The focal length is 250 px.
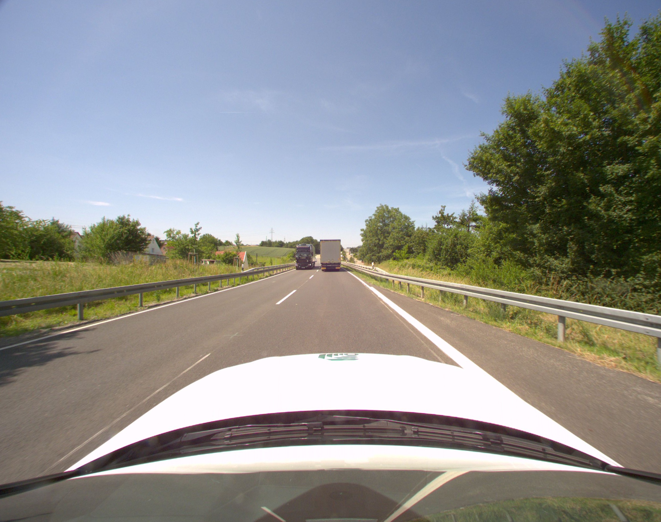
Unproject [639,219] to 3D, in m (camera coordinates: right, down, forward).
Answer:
(8.32, -1.08, 6.76)

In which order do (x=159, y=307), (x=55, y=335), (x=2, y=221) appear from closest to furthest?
(x=55, y=335) → (x=159, y=307) → (x=2, y=221)

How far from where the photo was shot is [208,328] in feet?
19.3

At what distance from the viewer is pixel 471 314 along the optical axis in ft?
22.7

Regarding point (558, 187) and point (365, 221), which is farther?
point (365, 221)

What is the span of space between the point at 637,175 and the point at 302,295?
445 inches

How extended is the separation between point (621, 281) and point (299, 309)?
9.46 m

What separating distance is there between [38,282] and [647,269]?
745 inches

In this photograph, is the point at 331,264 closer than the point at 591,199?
No

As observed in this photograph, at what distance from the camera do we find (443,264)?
27.4m

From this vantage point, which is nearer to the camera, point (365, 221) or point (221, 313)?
point (221, 313)

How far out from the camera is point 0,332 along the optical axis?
5438 millimetres

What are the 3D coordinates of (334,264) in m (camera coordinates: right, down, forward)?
(-0.05, 0.72, 33.51)

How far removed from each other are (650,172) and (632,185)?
1.25 m

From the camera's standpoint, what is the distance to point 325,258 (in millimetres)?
30006

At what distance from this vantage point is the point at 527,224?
9272mm

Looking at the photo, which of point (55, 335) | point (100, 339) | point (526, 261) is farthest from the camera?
point (526, 261)

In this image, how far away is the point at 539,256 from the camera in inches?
347

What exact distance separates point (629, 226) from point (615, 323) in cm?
489

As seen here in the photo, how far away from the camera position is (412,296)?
34.9 feet

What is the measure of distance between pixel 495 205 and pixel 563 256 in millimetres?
3603

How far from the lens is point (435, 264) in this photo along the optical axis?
91.4 feet

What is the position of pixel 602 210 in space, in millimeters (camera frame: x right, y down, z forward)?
(7317, -1314, 6767)
